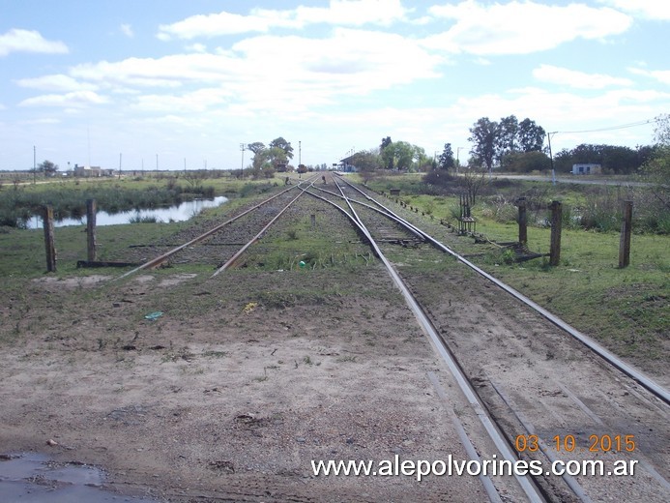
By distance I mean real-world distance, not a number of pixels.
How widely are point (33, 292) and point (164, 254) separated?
510cm

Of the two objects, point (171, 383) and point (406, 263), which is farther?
point (406, 263)

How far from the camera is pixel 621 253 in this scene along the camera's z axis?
599 inches

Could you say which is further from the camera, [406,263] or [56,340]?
[406,263]

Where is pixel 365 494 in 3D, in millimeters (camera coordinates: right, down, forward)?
(214, 1685, 4914)

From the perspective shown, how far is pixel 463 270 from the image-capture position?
49.4 feet

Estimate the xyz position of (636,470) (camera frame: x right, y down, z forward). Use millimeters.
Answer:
(2227, 1616, 5234)

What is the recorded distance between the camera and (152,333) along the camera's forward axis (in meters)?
9.40

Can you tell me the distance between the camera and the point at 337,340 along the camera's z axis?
9.17 meters

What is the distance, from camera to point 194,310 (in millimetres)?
10672

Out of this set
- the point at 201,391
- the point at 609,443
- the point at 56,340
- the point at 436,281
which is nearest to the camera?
the point at 609,443

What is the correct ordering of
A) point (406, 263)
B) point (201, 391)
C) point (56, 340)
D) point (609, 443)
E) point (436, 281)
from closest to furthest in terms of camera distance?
point (609, 443), point (201, 391), point (56, 340), point (436, 281), point (406, 263)

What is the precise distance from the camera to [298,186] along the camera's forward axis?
6981 centimetres

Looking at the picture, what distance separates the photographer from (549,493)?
4.90 metres

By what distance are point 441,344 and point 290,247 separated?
37.4 feet

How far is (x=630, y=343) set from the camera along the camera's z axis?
8711 mm

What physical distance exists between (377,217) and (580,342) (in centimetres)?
2208

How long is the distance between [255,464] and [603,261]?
12.8m

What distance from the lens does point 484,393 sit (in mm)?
7008

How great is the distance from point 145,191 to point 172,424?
191ft

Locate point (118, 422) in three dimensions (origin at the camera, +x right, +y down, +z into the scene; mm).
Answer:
(-1905, 1501, 6238)

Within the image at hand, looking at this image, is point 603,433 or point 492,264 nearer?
point 603,433

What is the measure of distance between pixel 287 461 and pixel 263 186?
70332mm
